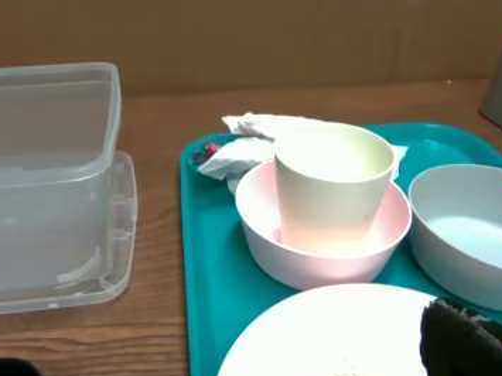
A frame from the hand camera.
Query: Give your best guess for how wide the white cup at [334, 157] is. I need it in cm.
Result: From the image, the width of the white cup at [334, 157] is estimated at 6.4 centimetres.
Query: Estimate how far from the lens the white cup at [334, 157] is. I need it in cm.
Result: The white cup at [334, 157] lies at roughly 32.5 centimetres from the camera.
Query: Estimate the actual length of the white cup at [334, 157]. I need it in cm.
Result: The true length of the white cup at [334, 157], not its pixel size, is 9.1 centimetres.
